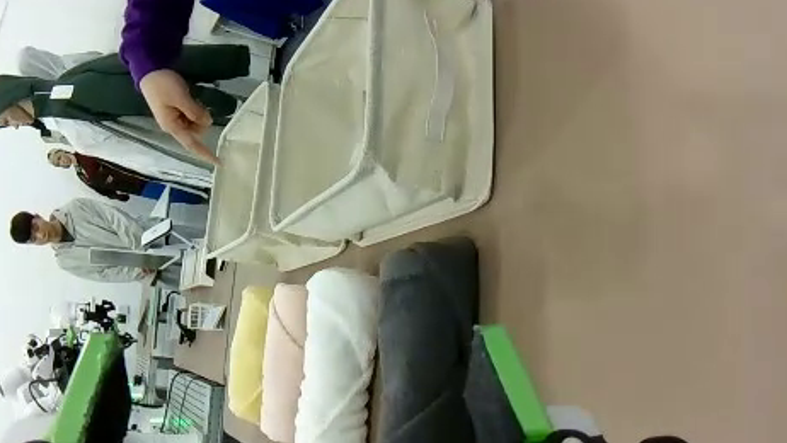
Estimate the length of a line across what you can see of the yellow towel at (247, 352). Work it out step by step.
True size: about 21.1 cm
Opposite edges: (241, 417), (254, 286)
Size in pixels = sqrt((254 - 241)^2 + (417 - 286)^2) = 132 px
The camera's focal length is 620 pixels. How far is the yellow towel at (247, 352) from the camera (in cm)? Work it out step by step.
Distance = focal length * true size / size in pixels = 620 * 21.1 / 132 = 99.1 cm
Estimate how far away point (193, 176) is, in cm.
214.9
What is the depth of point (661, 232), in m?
0.351
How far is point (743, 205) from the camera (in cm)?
29.5
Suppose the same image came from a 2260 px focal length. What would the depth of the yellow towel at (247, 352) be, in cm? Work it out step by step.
Distance = focal length * true size / size in pixels = 2260 * 21.1 / 132 = 361.3 cm
